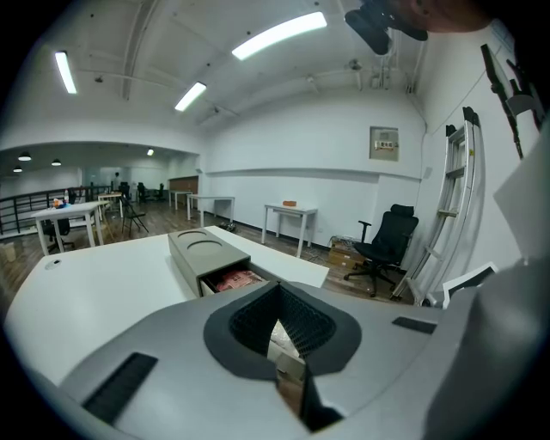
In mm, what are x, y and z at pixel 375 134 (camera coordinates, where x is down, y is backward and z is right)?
(-1335, -1554, 1565)

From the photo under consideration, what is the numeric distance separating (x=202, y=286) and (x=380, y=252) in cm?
172.6

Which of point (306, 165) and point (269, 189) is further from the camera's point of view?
point (269, 189)

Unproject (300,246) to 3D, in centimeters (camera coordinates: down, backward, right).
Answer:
(42.6, -195.7, 35.6)

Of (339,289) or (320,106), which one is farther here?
(320,106)

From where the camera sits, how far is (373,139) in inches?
62.67

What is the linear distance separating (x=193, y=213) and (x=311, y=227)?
3857 mm

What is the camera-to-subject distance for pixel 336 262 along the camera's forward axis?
185.6cm

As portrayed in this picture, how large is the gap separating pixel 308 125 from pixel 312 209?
5.177 ft

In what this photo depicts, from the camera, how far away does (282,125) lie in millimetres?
2369

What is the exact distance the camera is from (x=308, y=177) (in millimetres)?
2327

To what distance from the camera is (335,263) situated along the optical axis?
1859mm

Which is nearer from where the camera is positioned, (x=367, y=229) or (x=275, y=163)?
(x=367, y=229)

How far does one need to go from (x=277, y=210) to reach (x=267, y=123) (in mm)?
2040

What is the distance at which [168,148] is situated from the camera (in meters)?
2.922

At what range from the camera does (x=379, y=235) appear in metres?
1.562

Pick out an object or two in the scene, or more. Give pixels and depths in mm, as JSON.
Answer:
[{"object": "office chair", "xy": [381, 245], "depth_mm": 1446}, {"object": "red packet", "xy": [234, 279], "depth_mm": 216}, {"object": "box", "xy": [203, 248], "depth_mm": 263}]

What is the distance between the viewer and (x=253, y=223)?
10.416 ft
